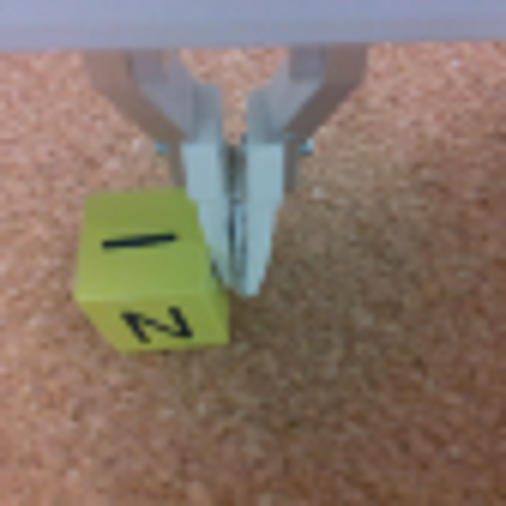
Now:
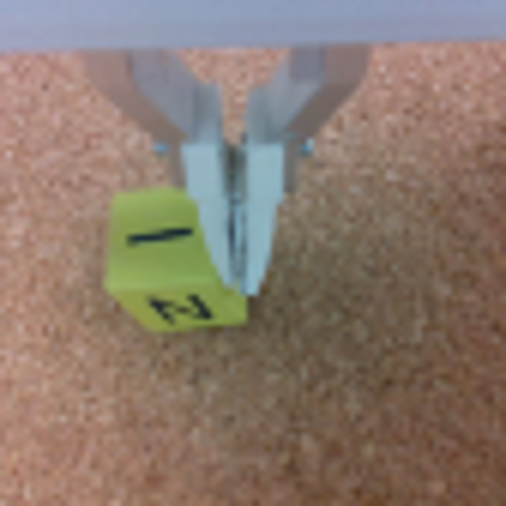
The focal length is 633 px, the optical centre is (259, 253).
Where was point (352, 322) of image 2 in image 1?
[258, 351]
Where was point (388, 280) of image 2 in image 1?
[302, 305]
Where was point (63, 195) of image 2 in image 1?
out of view
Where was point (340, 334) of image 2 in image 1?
[243, 364]
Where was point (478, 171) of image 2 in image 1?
[411, 190]
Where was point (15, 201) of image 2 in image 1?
out of view
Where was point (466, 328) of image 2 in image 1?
[383, 362]
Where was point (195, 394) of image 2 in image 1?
[75, 428]
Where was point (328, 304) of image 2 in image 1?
[234, 330]
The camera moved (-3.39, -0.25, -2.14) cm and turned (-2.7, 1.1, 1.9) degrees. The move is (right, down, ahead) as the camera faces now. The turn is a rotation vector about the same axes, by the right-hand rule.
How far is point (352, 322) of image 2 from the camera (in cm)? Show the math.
Same point in image 1: (258, 351)
Lens distortion: small
Corrected for the turn = (258, 351) rotated by (2.7, -1.1, -1.9) degrees = (249, 321)
Disparity in x = 249 − 352 = -103 px
Pixels from centre = 249 − 259 = -10 px
Depth = (focal length × move right − pixels from centre × move ahead) / disparity = (633 × (-3.39) − (-10) × (-2.14)) / (-103) = (-2145.87 − 21.4) / (-103) = -2167.27 / (-103) = 21.0 cm
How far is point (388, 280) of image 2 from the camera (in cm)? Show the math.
Same point in image 1: (302, 305)
Lens distortion: small
Corrected for the turn = (302, 305) rotated by (2.7, -1.1, -1.9) degrees = (291, 274)
Disparity in x = 291 − 388 = -97 px
Pixels from centre = 291 − 259 = 32 px
Depth = (focal length × move right − pixels from centre × move ahead) / disparity = (633 × (-3.39) − 32 × (-2.14)) / (-97) = (-2145.87 − (-68.48)) / (-97) = -2077.39 / (-97) = 21.4 cm
